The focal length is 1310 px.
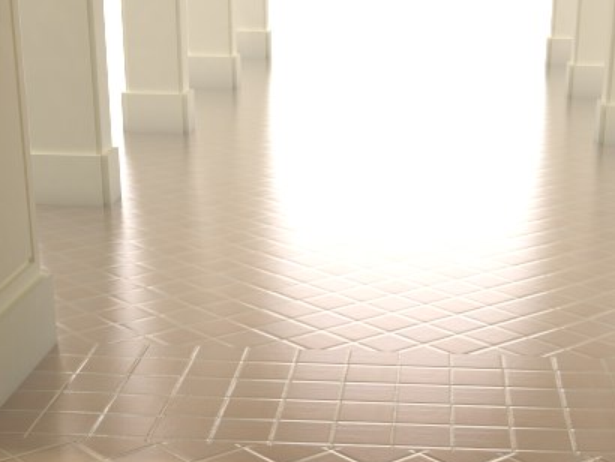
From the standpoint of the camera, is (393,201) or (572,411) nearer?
(572,411)

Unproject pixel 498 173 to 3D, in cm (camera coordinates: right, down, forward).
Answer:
(189, -56, 1318)

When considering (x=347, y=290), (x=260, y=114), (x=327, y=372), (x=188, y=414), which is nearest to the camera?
(x=188, y=414)

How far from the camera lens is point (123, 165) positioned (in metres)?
13.4

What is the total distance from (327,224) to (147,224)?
1.46 metres

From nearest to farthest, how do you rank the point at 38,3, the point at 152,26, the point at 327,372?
the point at 327,372
the point at 38,3
the point at 152,26

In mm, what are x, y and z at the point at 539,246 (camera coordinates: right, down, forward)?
(1805, 121, 10280)

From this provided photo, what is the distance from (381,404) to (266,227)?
4127mm

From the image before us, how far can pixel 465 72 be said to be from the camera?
21.2 m

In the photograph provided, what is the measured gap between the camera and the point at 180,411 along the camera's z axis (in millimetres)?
6800

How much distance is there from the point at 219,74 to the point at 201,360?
11775mm

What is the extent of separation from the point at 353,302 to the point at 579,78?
10670 mm

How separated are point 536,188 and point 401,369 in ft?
17.8

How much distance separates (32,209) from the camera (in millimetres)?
7649

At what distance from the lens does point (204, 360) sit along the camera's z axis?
760 centimetres

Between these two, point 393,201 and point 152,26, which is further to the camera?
point 152,26

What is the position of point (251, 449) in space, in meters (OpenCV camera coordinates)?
(-0.28, 1.05, 6.31)

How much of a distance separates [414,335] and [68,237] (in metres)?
3.52

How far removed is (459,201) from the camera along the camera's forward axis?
11.9m

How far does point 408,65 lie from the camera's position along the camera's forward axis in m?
22.0

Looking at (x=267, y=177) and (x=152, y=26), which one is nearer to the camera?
(x=267, y=177)

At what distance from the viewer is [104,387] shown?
282 inches

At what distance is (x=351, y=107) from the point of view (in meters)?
17.4
